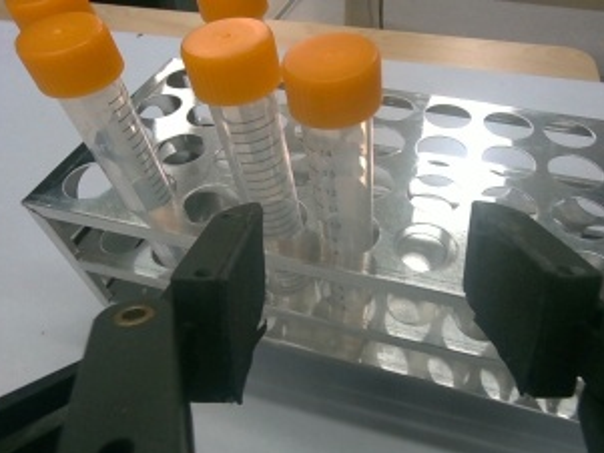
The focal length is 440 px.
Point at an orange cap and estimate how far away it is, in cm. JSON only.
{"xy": [67, 51], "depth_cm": 9.8}
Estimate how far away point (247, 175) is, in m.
0.12
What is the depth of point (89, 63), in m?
0.10
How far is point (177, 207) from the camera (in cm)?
14.3
